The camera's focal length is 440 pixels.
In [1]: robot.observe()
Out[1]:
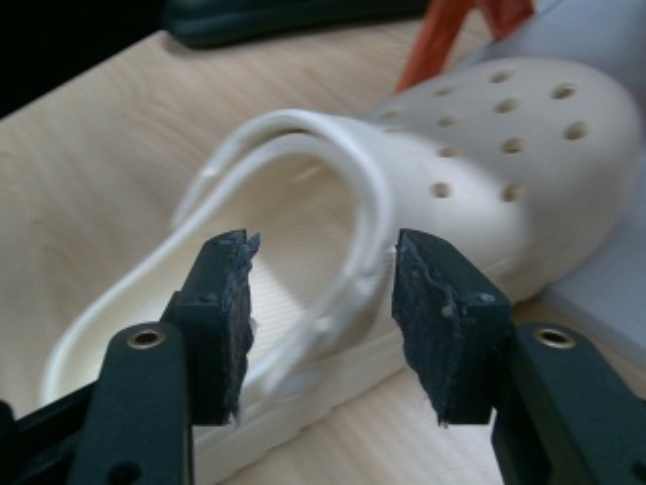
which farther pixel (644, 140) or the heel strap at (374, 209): Pixel (644, 140)
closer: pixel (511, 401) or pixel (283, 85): Pixel (511, 401)
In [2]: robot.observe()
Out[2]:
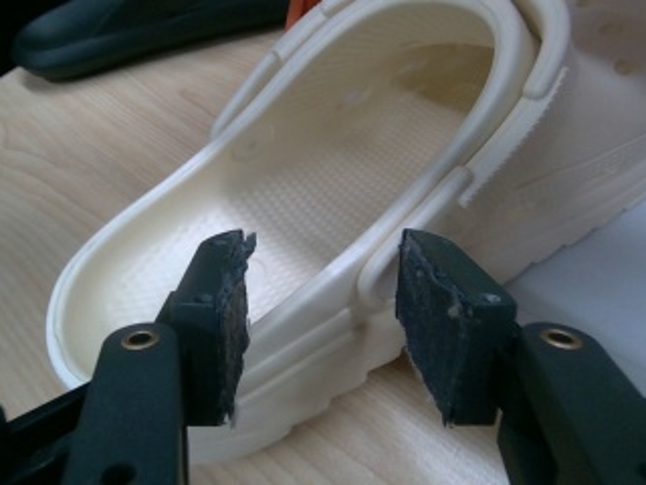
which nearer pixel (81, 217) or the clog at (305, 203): The clog at (305, 203)
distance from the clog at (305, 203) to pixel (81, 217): 0.14 m
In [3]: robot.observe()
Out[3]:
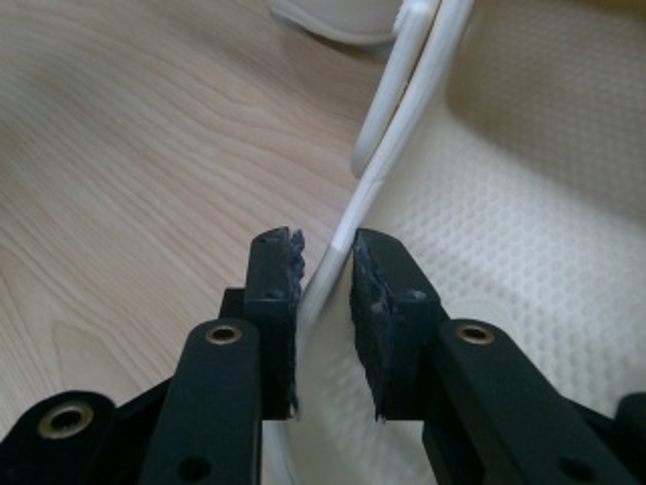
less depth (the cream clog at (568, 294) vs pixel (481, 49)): The cream clog at (568, 294)
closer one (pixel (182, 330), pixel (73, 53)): Pixel (182, 330)
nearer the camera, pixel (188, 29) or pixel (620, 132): Pixel (620, 132)
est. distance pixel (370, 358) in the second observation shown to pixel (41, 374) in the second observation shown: 0.15 m
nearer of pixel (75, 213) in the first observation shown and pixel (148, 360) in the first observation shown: Pixel (148, 360) in the first observation shown
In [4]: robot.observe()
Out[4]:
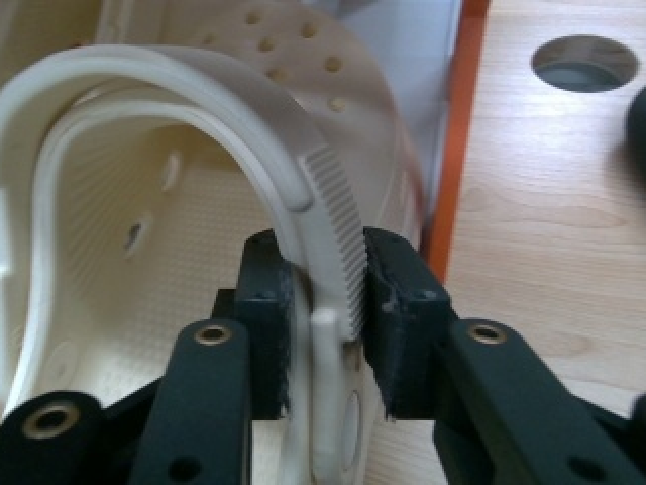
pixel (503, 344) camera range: 0.07 m
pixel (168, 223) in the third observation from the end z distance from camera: 0.19 m
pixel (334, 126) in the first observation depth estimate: 0.15 m
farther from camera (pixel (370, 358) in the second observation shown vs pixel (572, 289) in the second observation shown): Pixel (572, 289) in the second observation shown
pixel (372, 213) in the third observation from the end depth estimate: 0.19 m
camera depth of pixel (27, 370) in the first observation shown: 0.22 m
